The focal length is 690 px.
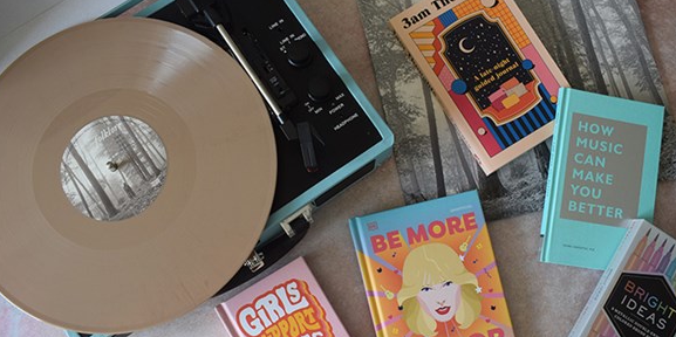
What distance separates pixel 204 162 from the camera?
854mm

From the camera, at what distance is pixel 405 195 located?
1045 mm

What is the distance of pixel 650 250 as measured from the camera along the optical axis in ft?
3.19

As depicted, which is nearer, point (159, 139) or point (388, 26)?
point (159, 139)

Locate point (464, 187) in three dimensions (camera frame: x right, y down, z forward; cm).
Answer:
(19, 3, 104)

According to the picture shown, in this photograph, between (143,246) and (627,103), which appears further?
(627,103)

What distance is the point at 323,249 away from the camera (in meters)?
1.04

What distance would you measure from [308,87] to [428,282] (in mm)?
331

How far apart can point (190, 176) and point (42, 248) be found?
0.64 ft

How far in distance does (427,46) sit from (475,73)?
85mm

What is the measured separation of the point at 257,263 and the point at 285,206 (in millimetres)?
106

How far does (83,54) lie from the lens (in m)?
0.89

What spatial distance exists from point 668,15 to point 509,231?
0.43m

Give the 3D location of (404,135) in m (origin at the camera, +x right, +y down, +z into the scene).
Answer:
(0.10, -0.05, 1.06)

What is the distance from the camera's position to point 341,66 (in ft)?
3.11

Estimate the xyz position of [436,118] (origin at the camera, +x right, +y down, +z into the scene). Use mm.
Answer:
(151, -77, 1063)

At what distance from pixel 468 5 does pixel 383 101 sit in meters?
0.20

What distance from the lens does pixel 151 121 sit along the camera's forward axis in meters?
0.87

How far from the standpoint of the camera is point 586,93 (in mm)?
1005

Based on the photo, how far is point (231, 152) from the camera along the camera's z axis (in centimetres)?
86
